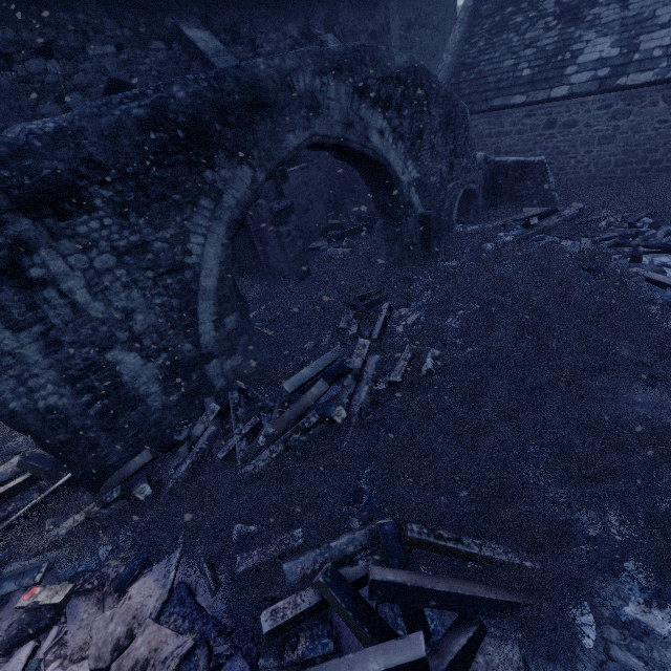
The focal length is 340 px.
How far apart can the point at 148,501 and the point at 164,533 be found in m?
1.03

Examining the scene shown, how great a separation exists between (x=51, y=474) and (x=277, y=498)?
377cm

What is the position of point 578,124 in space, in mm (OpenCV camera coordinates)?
(7466, -6499, 10320)

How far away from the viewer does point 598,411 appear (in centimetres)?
458

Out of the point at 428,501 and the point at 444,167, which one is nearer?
the point at 428,501

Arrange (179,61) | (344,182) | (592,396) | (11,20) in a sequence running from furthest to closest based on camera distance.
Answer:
1. (344,182)
2. (179,61)
3. (11,20)
4. (592,396)

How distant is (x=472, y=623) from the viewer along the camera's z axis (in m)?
3.04

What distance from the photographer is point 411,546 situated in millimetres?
3379

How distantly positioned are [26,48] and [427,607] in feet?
33.2

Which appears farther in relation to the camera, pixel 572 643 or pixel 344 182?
pixel 344 182

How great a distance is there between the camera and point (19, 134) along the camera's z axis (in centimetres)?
360

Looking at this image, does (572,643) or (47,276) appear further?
(47,276)

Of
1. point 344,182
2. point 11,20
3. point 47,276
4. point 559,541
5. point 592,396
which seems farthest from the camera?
point 344,182

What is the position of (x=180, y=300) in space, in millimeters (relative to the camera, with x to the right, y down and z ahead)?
(-2256, -512, 4895)

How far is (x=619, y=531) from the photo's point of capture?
10.6 ft

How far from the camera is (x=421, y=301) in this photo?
7.50m

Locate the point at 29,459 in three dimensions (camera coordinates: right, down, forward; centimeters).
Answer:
(-469, 191, 514)

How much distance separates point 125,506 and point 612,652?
554 centimetres

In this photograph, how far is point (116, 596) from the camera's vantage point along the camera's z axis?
3879 mm

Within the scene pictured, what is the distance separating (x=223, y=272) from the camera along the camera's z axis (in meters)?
5.23

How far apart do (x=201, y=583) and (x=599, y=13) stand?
16594 millimetres

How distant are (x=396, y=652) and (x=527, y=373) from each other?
401 centimetres

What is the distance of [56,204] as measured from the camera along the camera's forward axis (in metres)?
3.62
